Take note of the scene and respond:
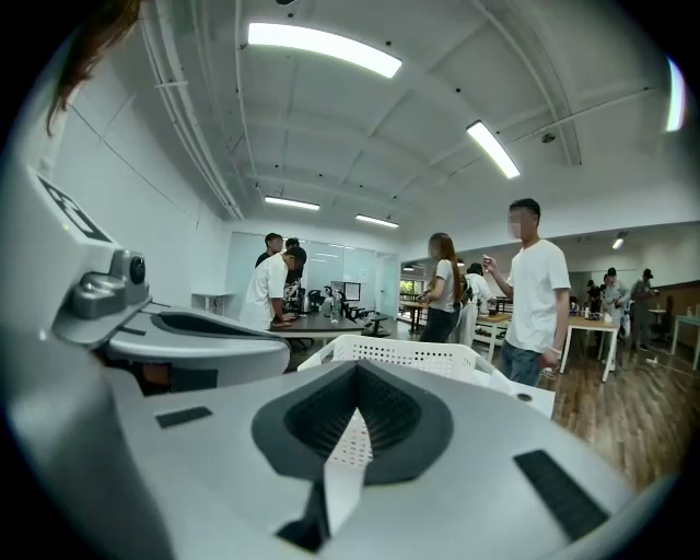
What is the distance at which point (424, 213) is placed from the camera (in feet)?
16.029

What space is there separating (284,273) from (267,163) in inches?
139.68

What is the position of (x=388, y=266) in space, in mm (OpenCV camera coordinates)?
(1272, -416, 6130)

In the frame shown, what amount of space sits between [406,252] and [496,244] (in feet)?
10.010

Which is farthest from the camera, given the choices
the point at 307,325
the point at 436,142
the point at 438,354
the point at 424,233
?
the point at 424,233

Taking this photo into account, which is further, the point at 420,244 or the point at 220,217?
the point at 420,244

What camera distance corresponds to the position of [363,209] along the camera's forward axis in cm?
508.9

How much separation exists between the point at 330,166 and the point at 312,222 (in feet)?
5.733

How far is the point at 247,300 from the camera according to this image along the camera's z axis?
47.86 inches

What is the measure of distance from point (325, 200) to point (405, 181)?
7.634 ft

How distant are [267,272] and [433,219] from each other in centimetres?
483.8

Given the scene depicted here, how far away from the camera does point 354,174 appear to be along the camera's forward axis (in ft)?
11.936

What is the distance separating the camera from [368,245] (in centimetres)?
537.4

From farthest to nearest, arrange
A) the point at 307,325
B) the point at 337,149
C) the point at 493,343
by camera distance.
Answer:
the point at 337,149 > the point at 493,343 > the point at 307,325

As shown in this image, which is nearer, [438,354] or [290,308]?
[438,354]

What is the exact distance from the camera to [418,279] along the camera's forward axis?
239.92 inches

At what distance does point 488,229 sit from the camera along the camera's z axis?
306.7 cm

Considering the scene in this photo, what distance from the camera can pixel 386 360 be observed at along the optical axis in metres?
0.428

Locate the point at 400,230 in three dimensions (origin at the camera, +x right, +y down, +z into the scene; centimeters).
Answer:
(171.3, -176.7, 593.1)

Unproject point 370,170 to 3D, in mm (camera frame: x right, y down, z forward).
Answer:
(353, -2513, 3457)

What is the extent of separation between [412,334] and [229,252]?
5407 millimetres

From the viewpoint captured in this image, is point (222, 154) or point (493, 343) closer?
point (493, 343)

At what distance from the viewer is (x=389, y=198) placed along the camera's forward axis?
453.4 centimetres
